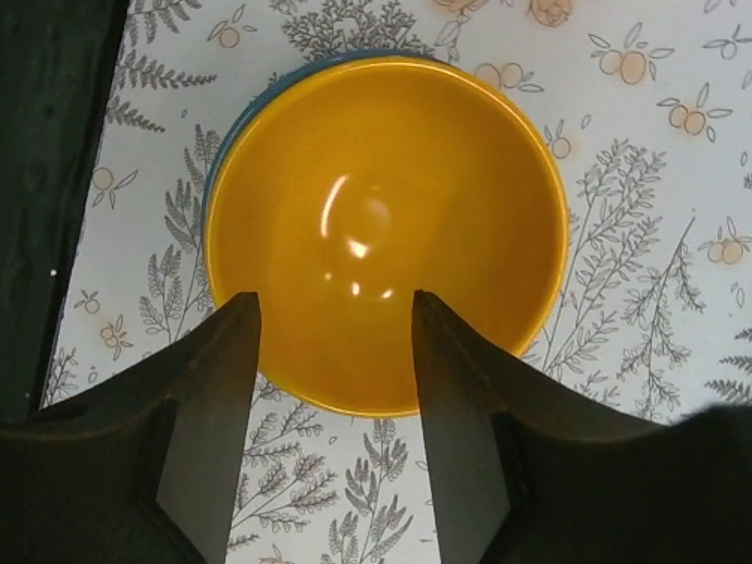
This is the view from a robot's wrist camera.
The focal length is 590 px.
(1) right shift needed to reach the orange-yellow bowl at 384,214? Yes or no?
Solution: yes
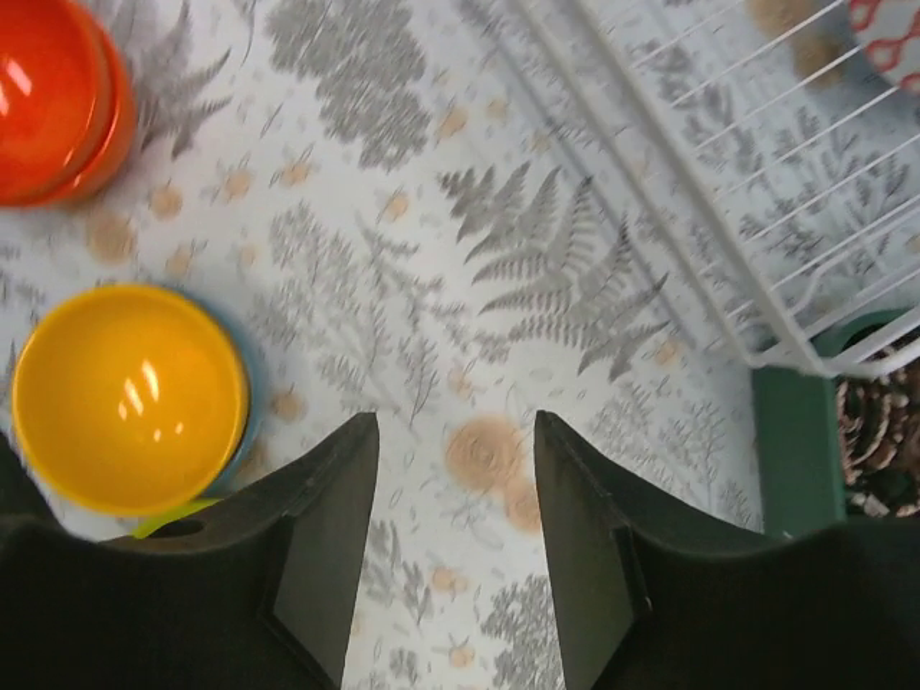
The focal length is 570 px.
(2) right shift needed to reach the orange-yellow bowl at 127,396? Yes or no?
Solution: no
